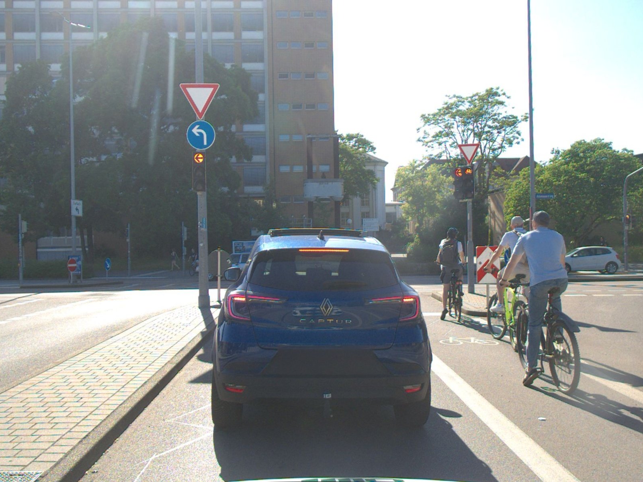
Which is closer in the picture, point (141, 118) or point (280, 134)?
point (141, 118)

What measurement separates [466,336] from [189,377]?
4.87 meters

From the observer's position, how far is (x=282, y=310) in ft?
15.9

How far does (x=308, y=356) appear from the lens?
4869 millimetres

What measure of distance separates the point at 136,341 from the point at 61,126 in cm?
4438

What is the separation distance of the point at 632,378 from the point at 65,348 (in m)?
7.44

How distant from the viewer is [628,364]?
8.22 m

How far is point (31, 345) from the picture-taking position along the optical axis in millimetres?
9824

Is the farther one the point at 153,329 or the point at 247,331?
the point at 153,329

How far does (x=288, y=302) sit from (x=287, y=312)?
75 mm

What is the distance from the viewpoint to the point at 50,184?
52.1m

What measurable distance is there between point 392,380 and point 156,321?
7.36 m

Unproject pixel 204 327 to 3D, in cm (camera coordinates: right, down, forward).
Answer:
(-190, 134, 1058)

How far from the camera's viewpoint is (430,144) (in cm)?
7089

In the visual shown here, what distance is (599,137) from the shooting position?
4757 centimetres

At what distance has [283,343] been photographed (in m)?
4.80

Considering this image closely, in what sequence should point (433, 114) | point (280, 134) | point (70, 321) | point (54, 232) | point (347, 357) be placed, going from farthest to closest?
point (280, 134), point (433, 114), point (54, 232), point (70, 321), point (347, 357)

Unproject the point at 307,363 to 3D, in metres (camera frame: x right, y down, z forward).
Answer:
(-0.10, 0.86, 4.80)

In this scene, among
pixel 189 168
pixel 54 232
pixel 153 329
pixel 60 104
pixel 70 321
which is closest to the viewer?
pixel 153 329

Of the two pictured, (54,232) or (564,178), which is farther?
(54,232)

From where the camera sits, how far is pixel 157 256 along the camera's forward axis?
56.4m

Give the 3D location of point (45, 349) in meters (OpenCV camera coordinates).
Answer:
(-3.93, 1.47, 9.22)

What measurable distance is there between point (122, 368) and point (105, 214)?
4601cm
